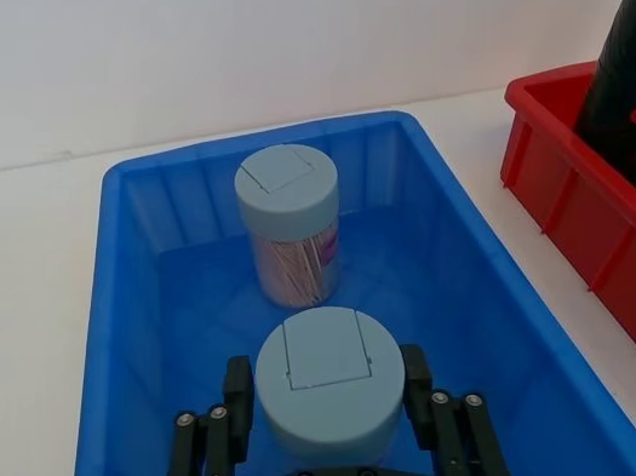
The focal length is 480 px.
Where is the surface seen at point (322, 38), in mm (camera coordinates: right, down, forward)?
(4, -149, 348)

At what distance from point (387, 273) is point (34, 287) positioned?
21.3 cm

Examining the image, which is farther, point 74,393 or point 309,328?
point 74,393

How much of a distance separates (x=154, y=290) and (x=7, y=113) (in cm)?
19.2

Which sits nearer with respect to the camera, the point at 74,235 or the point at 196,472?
the point at 196,472

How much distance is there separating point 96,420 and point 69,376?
0.115 m

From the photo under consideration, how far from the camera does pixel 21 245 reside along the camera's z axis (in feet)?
1.011

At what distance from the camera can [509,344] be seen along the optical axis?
198 mm

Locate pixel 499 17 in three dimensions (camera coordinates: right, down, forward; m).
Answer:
(0.144, -0.175, 0.372)

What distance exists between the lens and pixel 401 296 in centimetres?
26.8

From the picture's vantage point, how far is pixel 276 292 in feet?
0.822

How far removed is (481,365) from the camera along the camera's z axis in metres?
0.227

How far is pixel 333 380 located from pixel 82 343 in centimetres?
17.1

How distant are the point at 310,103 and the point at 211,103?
80 mm

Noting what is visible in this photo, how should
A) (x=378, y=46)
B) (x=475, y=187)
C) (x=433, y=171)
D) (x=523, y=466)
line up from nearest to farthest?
1. (x=523, y=466)
2. (x=433, y=171)
3. (x=475, y=187)
4. (x=378, y=46)

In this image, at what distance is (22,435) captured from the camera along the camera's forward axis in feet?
0.761

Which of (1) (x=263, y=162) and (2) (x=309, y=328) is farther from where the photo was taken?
(1) (x=263, y=162)

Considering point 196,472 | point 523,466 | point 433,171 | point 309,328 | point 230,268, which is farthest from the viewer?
point 230,268

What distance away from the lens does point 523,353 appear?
0.189 meters

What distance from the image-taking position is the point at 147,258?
10.24 inches

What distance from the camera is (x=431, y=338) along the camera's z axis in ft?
0.823

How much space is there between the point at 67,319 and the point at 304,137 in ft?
0.563

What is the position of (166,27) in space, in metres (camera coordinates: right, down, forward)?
(-0.103, -0.144, 0.315)
